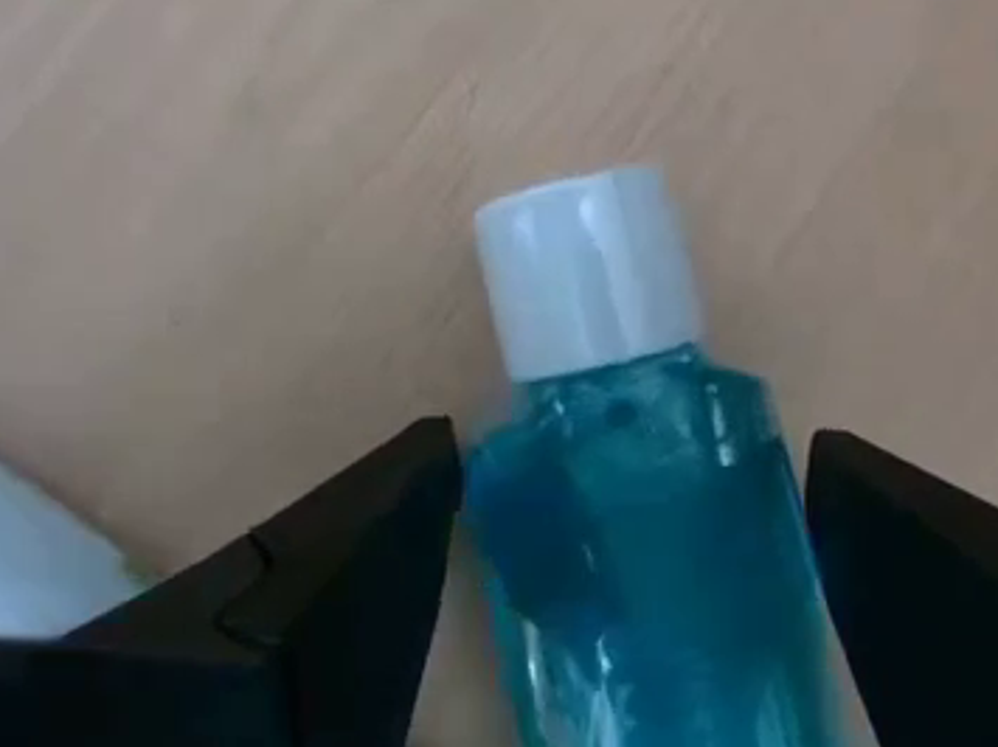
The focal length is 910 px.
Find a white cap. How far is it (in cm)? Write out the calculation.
Pixel: (591, 273)
Edges: (489, 295), (686, 248)
Size in pixels = sqrt((686 - 489)**2 + (295 - 248)**2) = 203 px
Real size ~ 2.2 cm
Distance = focal length * real size / size in pixels = 910 * 2.2 / 203 = 9.9 cm
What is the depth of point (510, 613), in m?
0.095
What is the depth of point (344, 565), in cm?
6.9
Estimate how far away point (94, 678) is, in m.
0.037
